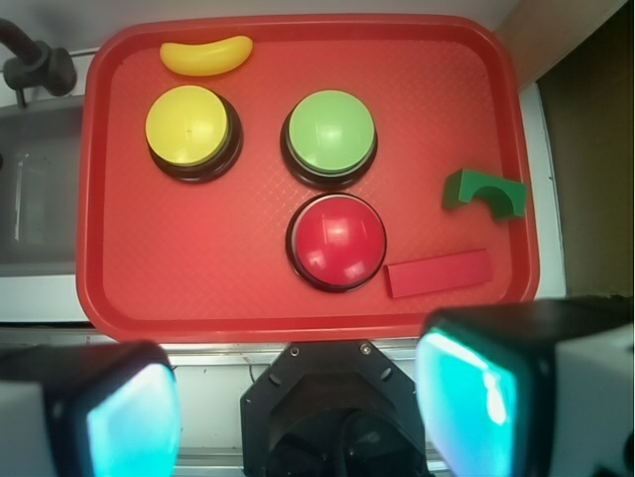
(1) Find the depth of the red block seen at column 440, row 273. (Unit: millimetres) Roughly is fine.
Solution: 283 mm.
(2) Find the depth of the red button seen at column 337, row 239. (Unit: millimetres) Roughly is fine.
Solution: 267 mm.
(3) Find the depth of the pale green button seen at column 329, row 133. (Unit: millimetres) Roughly is fine.
Solution: 269 mm.
(4) Find the depth of the red tray seen at column 198, row 289. (Unit: millimetres) Roughly is fine.
Solution: 289 mm.
(5) Find the depth of the yellow banana seen at column 206, row 55. (Unit: millimetres) Roughly is fine.
Solution: 288 mm.
(6) Find the depth of point column 235, row 444. (Unit: millimetres) Roughly is fine.
Solution: 283 mm.
